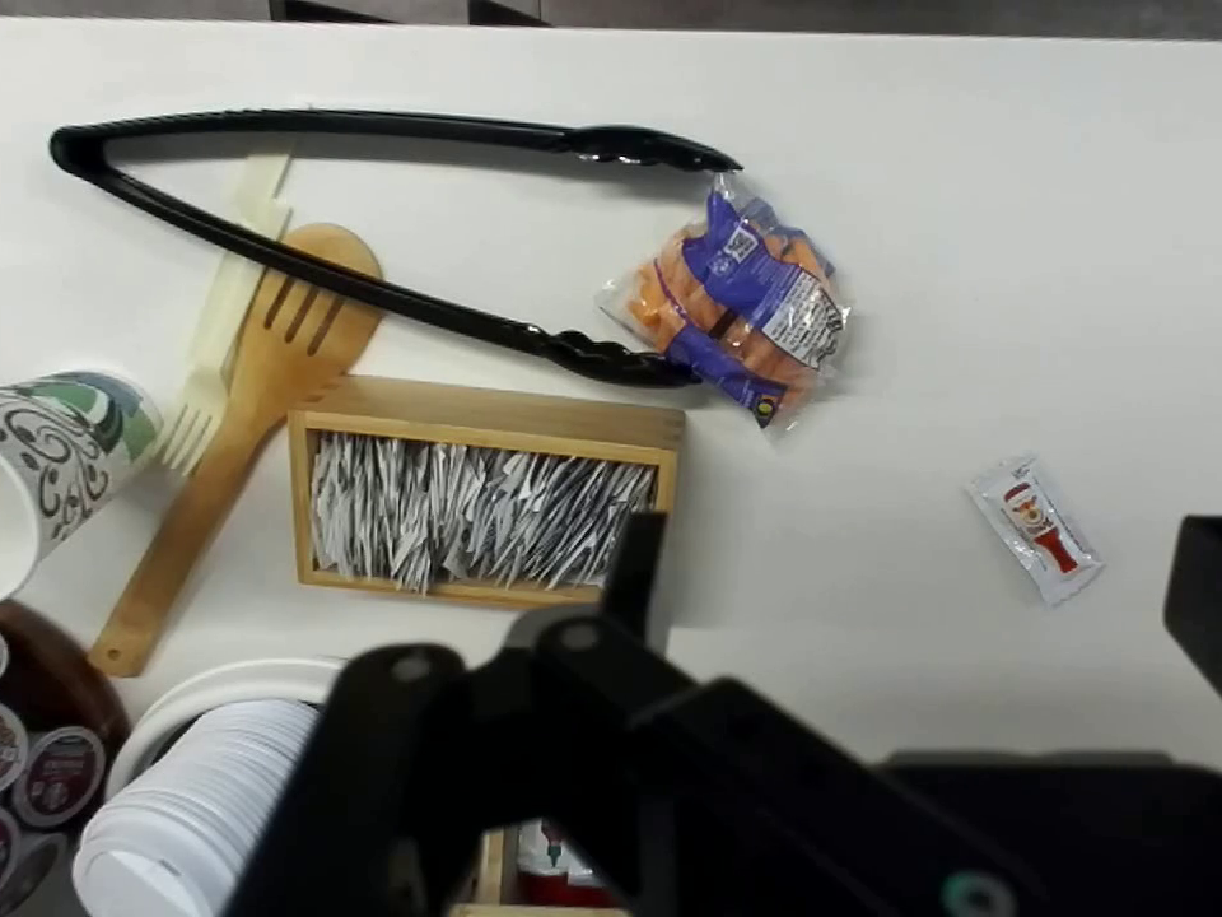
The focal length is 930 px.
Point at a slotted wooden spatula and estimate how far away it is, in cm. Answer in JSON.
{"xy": [247, 426], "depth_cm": 47.8}
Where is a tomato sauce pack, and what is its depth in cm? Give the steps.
Pixel: (1036, 530)
Opposite edges: (1007, 548), (1062, 513)
Span in pixels = sqrt((1062 - 1007)**2 + (548 - 513)**2) = 65 px
Actual span ~ 3.5 cm
Depth = focal length * actual span / span in pixels = 930 * 3.5 / 65 = 50.1 cm
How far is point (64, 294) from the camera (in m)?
0.459
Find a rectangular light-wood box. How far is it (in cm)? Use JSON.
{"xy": [491, 406], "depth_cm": 45.2}
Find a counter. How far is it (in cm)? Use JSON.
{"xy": [1193, 294], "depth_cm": 46.2}
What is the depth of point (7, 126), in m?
0.430
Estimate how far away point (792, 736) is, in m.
0.091
